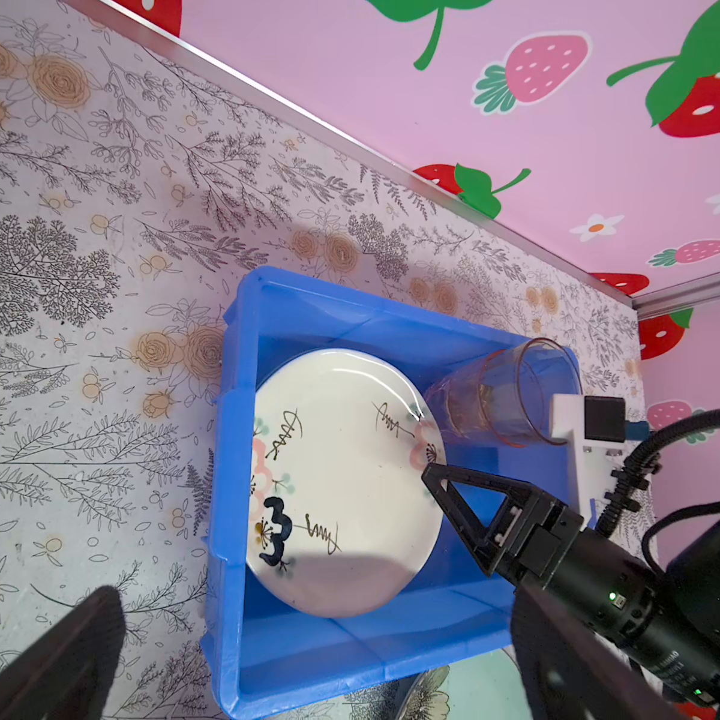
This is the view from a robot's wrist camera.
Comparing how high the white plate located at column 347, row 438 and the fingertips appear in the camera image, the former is higher.
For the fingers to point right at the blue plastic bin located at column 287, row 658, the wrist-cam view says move down.
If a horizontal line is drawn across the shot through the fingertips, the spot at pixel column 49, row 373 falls above it.
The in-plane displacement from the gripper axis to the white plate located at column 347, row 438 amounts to 2.7 cm to the right and 11.5 cm down.
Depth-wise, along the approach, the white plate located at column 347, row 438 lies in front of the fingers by 23.1 cm.
